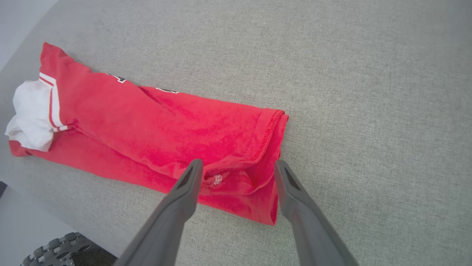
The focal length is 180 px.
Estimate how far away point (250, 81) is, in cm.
22.6
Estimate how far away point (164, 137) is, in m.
0.20
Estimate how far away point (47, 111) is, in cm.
25.6
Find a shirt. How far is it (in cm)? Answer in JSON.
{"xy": [165, 125], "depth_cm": 20.6}
